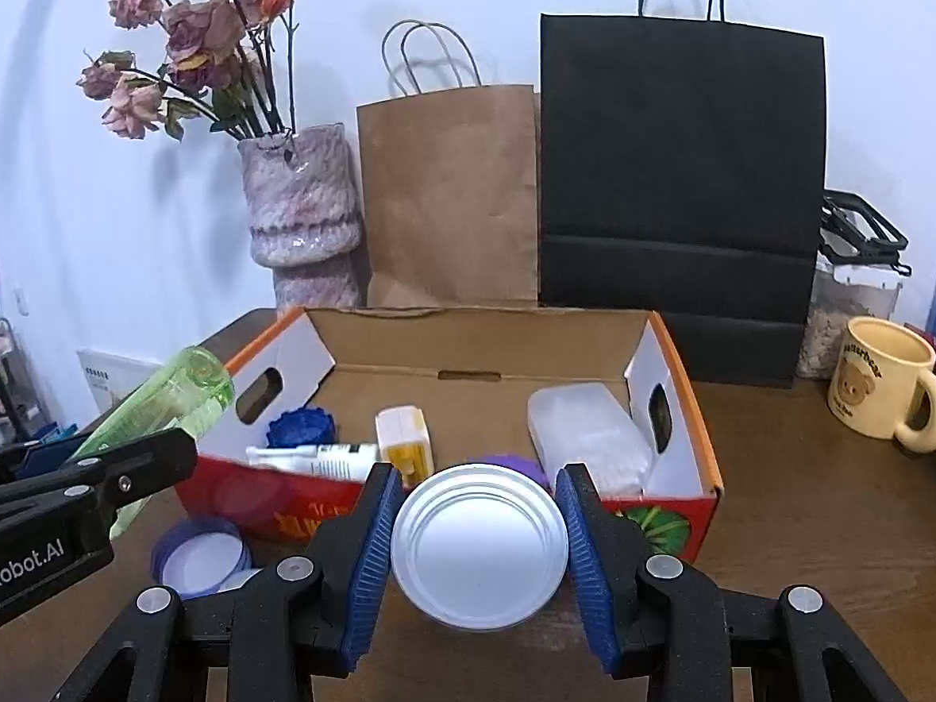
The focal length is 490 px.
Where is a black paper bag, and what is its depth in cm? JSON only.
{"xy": [682, 190], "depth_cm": 36.4}
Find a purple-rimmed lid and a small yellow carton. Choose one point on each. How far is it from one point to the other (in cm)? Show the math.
Purple-rimmed lid: pixel (196, 551), depth ≈ 25.4 cm
Small yellow carton: pixel (402, 435), depth ≈ 30.4 cm
Difference across the image ≈ 15.1 cm
Depth difference = 30.4 - 25.4 = 5.0 cm
Total distance = sqrt(difference across the image^2 + depth difference^2) = sqrt(15.1^2 + 5.0^2) = 15.9 cm
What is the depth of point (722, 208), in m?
0.359
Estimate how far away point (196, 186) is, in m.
0.628
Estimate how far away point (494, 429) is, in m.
0.372
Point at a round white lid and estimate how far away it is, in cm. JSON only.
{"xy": [478, 551], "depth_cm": 9.8}
